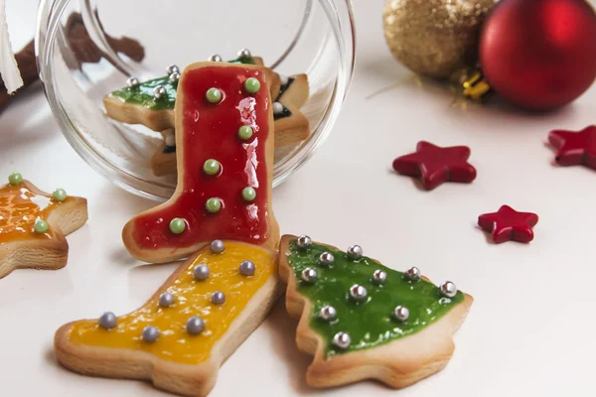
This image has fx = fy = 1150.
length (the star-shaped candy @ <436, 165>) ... 32 mm.
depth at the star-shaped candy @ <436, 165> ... 454 mm.
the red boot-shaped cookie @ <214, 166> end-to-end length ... 71 mm.
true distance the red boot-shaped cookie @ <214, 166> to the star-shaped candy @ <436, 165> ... 97 mm.
